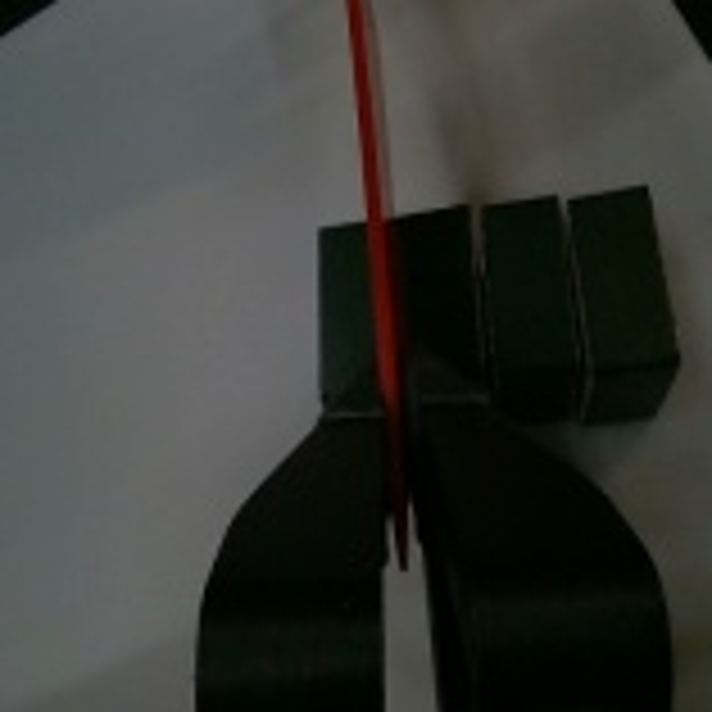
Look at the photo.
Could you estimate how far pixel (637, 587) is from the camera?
7.5 cm or so.
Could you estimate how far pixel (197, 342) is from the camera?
22.1 cm or so.
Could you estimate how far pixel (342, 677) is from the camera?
7.3 cm or so.
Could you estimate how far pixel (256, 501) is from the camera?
9.1 cm or so.
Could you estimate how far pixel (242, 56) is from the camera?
24.9 cm or so.
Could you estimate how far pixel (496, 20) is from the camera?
22.8 cm or so.
